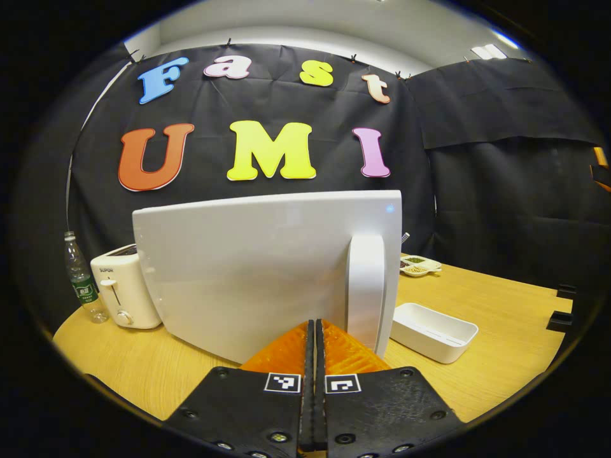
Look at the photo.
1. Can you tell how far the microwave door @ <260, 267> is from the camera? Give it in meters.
I'd say 0.146m.
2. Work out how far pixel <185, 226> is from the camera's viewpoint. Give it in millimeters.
It's 153mm away.
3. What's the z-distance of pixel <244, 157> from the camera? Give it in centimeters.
Somewhere near 68.5cm.
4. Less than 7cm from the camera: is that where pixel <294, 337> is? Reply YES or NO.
NO
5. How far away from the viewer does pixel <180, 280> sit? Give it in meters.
Roughly 0.168m.
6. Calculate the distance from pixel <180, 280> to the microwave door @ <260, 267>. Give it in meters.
Approximately 0.098m.
